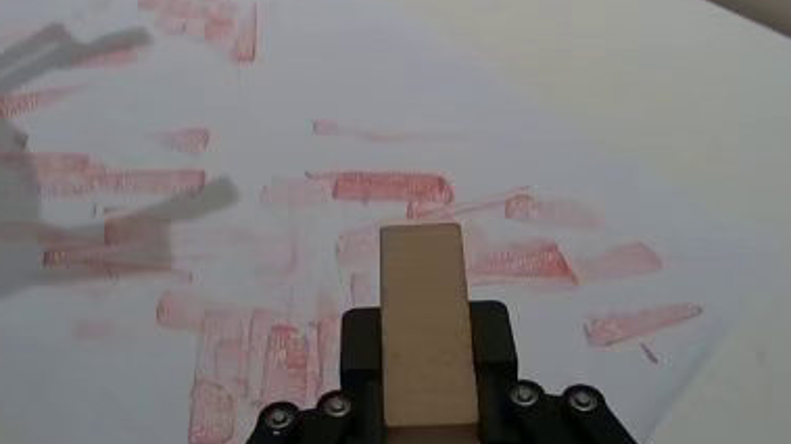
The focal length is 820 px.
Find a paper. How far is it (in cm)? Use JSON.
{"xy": [124, 207], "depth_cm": 27.8}
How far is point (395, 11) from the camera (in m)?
0.357
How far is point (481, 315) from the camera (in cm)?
16.2
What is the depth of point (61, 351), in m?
0.246
